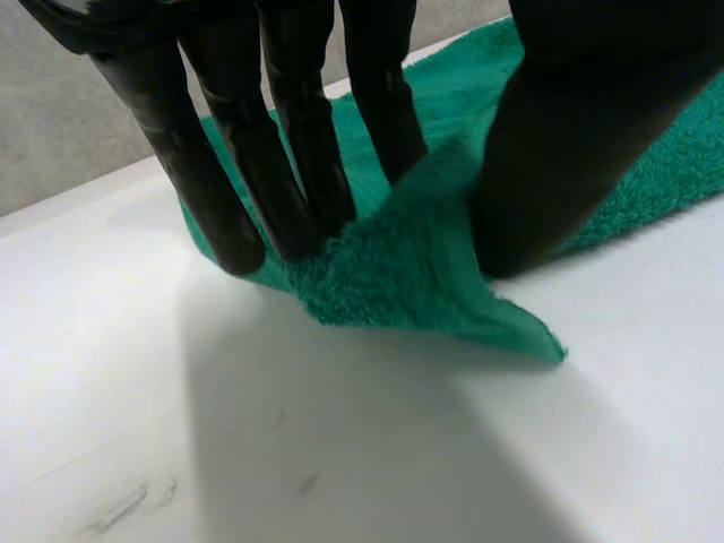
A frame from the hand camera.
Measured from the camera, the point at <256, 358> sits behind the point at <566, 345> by 2.7 cm.
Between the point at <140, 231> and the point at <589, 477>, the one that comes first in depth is the point at <589, 477>.
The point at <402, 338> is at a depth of 14.5 cm.
